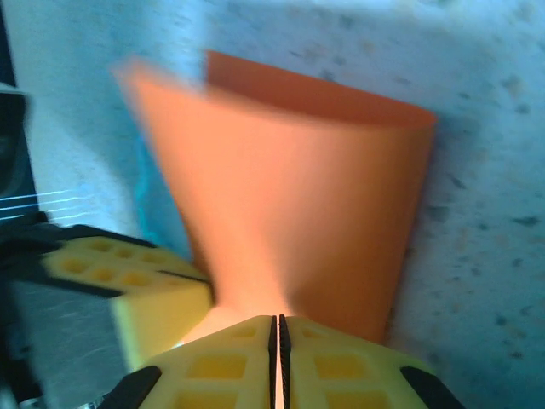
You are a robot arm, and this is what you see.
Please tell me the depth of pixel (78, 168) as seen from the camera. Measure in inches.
11.8 in.
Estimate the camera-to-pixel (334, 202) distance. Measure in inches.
3.1 in.
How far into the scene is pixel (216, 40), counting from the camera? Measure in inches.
4.4 in.
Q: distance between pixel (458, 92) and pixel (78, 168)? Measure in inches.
12.6 in.
